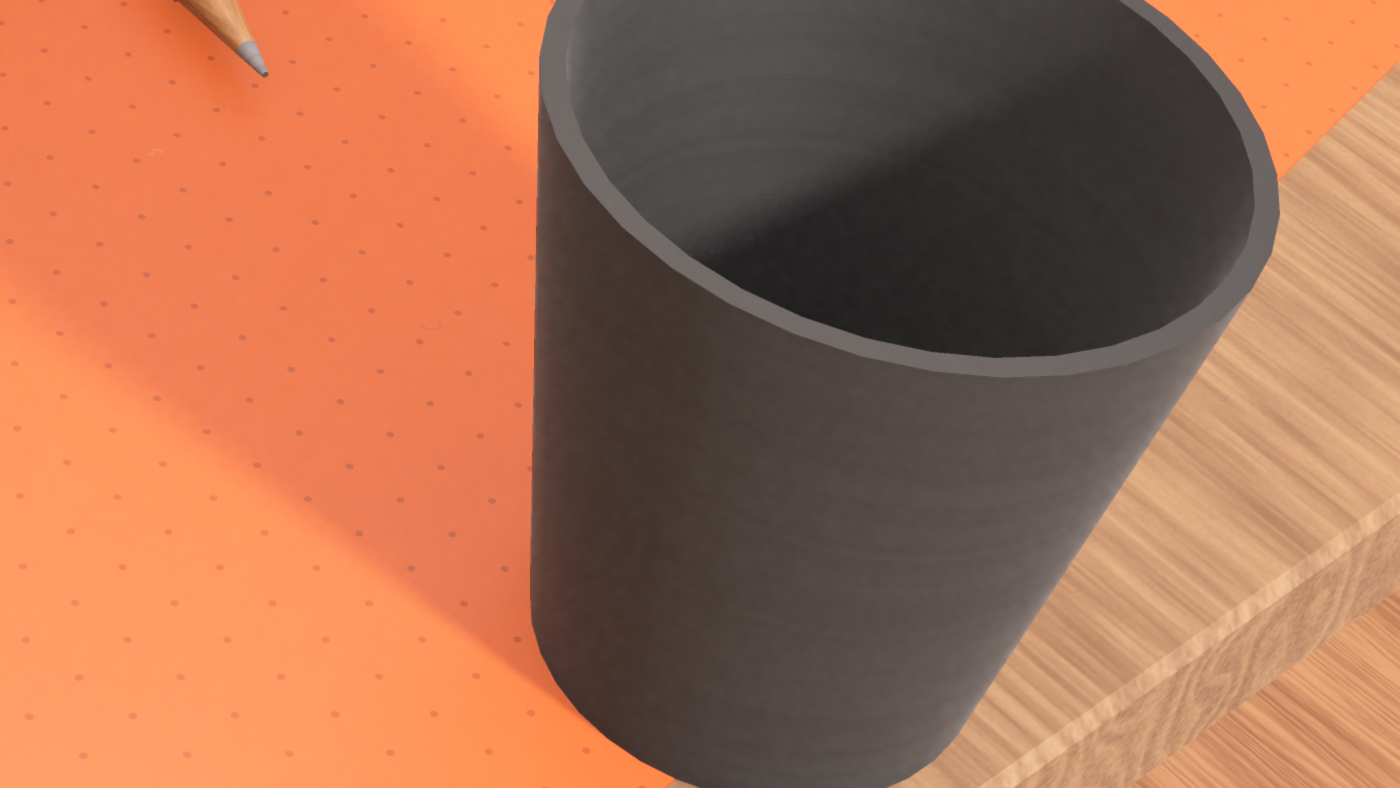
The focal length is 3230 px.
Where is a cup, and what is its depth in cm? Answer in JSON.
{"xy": [816, 467], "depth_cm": 35.2}
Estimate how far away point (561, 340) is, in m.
0.371
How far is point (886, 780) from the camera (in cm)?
40.8
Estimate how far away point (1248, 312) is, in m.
0.497
